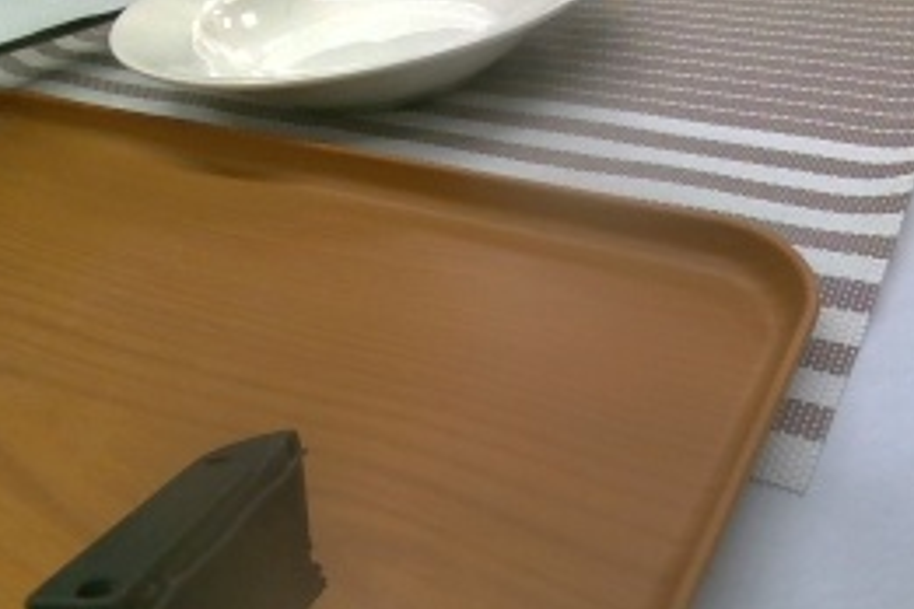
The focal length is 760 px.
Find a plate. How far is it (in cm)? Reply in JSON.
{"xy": [295, 50], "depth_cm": 34.6}
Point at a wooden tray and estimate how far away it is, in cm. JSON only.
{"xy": [124, 285], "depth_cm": 22.8}
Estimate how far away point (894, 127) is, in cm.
25.6
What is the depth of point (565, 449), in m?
0.169
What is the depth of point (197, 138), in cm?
28.5
